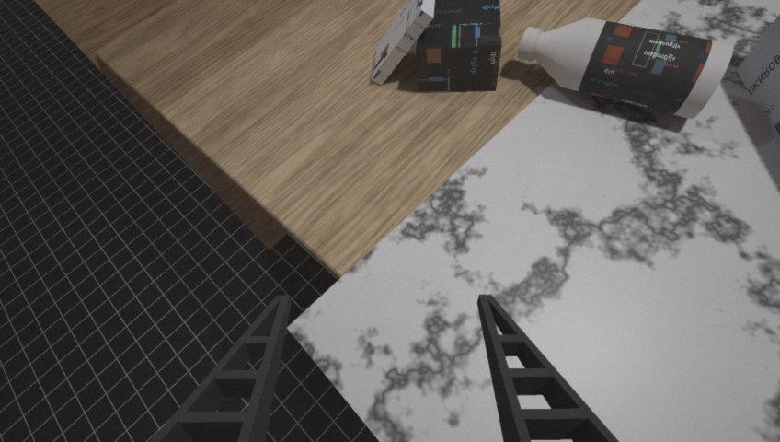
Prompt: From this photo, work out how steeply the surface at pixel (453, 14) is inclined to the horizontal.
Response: 0 deg

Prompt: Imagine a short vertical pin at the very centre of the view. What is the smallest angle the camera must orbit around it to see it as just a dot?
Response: 30 deg

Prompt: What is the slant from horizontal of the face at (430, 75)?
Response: 90 deg

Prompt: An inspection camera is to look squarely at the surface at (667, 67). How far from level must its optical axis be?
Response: 45 deg

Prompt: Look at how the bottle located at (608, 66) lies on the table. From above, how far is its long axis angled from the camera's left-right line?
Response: 29 deg

